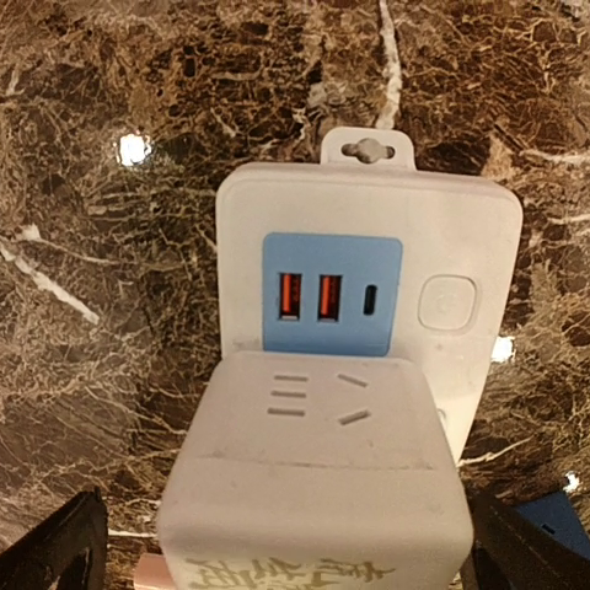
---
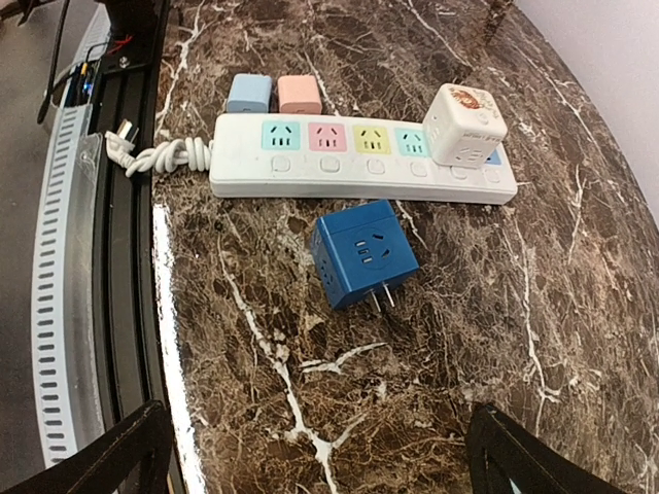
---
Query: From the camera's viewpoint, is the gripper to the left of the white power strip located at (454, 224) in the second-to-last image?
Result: Yep.
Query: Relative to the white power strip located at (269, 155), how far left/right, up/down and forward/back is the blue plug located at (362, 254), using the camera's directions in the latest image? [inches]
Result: Right 2.9 inches, down 3.3 inches, back 2.1 inches.
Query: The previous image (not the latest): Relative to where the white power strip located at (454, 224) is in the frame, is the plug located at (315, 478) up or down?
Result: Down.
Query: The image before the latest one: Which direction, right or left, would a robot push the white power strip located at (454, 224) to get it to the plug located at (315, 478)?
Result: Left.
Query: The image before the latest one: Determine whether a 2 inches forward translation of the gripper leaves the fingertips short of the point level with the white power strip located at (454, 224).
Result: Nope.
